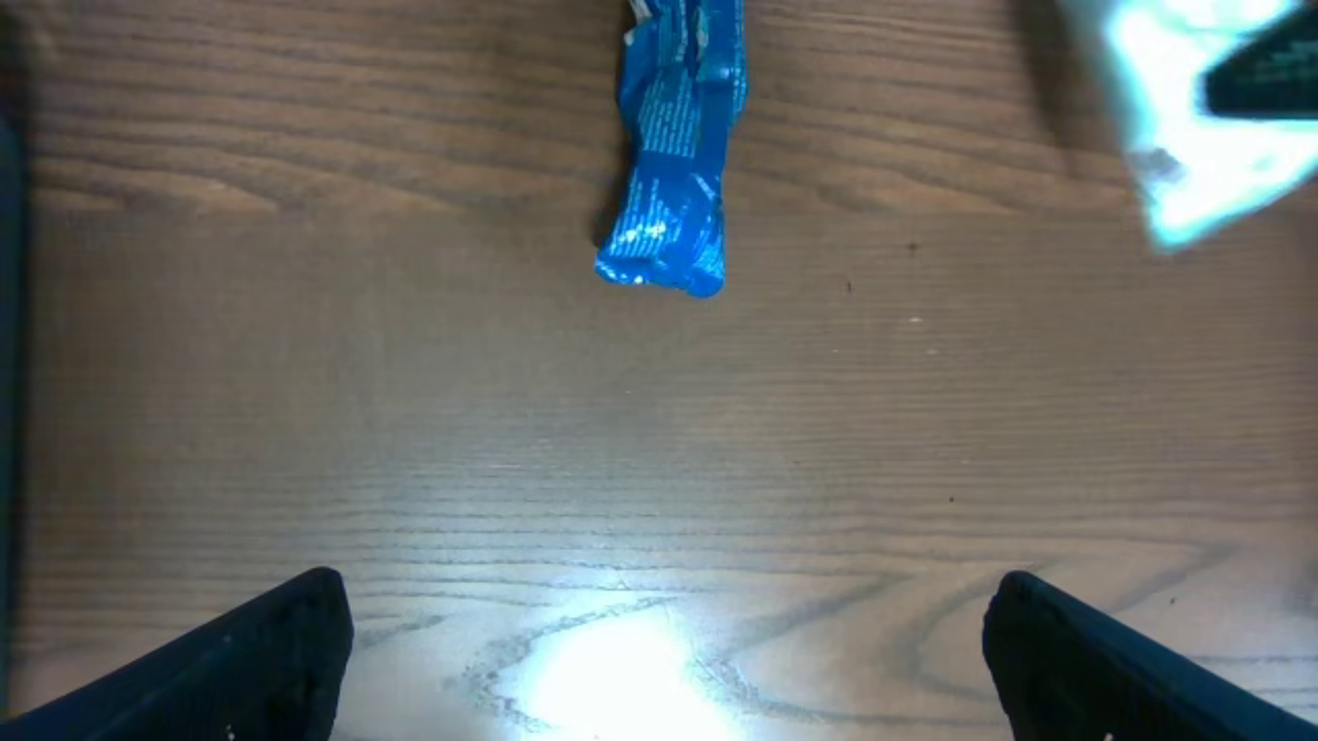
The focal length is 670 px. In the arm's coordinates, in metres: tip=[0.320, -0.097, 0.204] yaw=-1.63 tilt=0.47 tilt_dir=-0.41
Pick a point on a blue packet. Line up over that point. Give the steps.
Blue packet: at (684, 60)
Going straight down, the gripper lands at: (582, 437)
Gap right in the picture ≈ 0.040 m
Gap up in the picture ≈ 0.162 m
Picture right, in the arm's axes = (cos(yaw), sin(yaw)) = (cos(-1.63), sin(-1.63)) = (-0.059, -0.998)
Picture up, in the arm's axes = (-sin(yaw), cos(yaw)) = (0.998, -0.059)
Move = gap right × picture right + gap up × picture up = 0.040 × (-0.059, -0.998) + 0.162 × (0.998, -0.059) = (0.159, -0.049) m
Target = tip + move = (0.320, -0.097) + (0.159, -0.049) = (0.479, -0.146) m
Distance to move = √(0.159² + (-0.049)²) = 0.166 m
Lined up before the move (within 0.02 m)? 0.166 ≥ 0.02, so no
